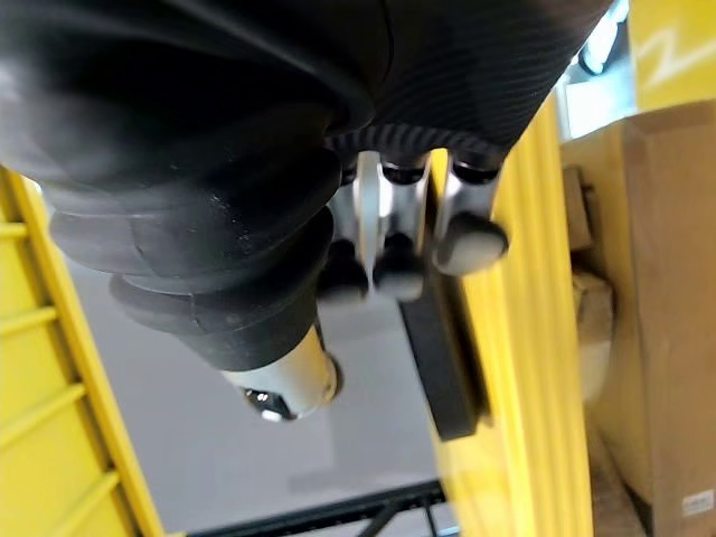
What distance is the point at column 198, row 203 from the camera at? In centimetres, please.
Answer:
approximately 4.8 cm
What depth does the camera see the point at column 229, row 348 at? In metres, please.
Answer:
approximately 0.070 m
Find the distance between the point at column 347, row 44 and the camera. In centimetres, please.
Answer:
approximately 5.1 cm
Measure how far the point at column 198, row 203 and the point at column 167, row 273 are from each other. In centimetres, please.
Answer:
approximately 1.4 cm
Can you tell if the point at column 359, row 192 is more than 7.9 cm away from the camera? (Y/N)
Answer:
Y
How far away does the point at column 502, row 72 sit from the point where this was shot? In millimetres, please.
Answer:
approximately 63 mm
